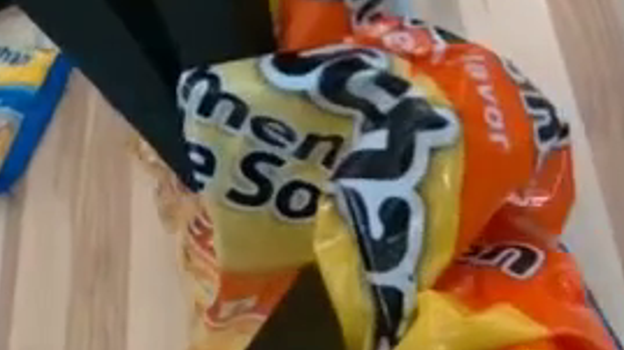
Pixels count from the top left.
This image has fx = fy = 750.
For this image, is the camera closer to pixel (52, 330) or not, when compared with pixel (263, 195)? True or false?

false

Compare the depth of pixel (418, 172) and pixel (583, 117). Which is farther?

pixel (583, 117)

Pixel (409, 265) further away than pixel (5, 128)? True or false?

false

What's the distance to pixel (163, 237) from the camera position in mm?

about 446mm

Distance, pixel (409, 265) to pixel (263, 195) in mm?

about 25mm

